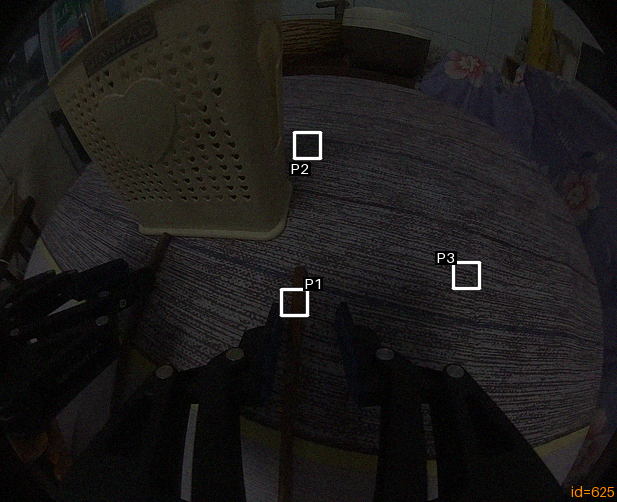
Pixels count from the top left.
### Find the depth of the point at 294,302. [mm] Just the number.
130

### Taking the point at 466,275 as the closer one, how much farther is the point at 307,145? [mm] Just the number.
89

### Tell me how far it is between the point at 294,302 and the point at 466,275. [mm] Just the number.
117

